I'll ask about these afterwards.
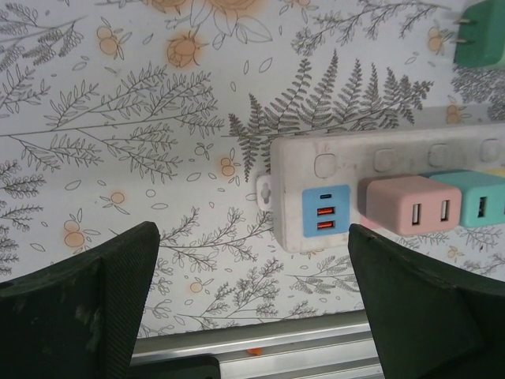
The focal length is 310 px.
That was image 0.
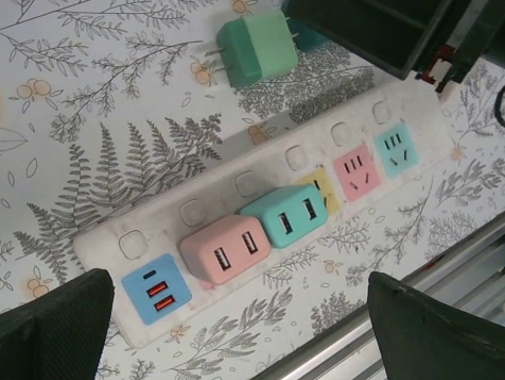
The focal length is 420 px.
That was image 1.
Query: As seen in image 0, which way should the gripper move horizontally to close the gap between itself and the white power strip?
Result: Right
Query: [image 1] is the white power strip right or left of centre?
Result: Left
